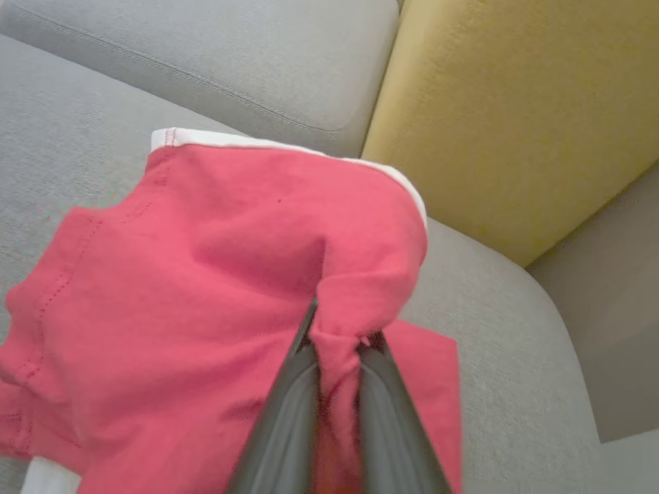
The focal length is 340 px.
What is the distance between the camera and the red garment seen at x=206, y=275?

It's about 119 mm away.

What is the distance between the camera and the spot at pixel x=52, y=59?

It's about 294 mm away.

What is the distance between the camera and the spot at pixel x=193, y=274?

It's about 118 mm away.

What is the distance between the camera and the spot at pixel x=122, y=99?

It's about 288 mm away.

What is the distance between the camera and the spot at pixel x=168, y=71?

It's about 447 mm away.

